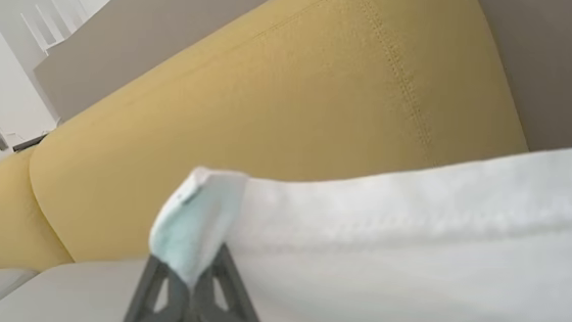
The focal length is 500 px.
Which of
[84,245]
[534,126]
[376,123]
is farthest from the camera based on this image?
[84,245]

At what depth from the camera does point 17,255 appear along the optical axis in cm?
149.6

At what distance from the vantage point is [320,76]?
65.9 centimetres

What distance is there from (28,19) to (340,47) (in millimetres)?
1343

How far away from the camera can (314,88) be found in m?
0.67

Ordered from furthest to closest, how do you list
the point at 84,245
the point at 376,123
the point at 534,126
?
the point at 84,245, the point at 534,126, the point at 376,123

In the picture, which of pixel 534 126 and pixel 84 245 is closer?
pixel 534 126

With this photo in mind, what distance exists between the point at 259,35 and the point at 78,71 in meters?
0.90

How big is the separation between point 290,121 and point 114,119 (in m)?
0.43

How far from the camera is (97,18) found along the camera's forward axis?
1281 millimetres

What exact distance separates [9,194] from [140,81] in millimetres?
698

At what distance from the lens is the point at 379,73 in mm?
629

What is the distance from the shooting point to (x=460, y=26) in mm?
720

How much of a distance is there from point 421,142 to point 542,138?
319 millimetres

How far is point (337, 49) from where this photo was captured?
0.64 meters

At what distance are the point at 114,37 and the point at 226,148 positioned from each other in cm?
65.5

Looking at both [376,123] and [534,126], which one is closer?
[376,123]

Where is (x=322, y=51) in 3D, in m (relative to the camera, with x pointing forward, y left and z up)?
(0.652, -0.041, 0.134)

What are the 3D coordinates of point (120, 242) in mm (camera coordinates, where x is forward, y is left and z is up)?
(1116, 386, -190)

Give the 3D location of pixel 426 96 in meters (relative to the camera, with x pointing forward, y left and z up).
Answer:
(0.640, -0.161, 0.074)

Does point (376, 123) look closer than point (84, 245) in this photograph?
Yes

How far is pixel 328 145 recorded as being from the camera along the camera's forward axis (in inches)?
27.13

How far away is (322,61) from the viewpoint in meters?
0.65
